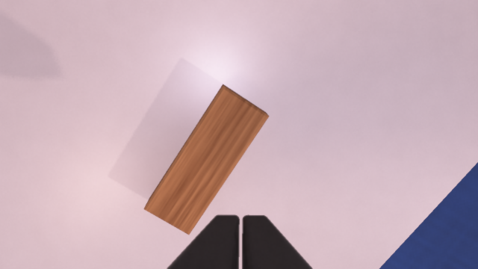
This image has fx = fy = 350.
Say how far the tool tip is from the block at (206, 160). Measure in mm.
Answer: 46 millimetres
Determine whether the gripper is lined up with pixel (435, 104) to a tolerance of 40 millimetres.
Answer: no
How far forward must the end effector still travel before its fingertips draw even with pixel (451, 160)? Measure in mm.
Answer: 64 millimetres
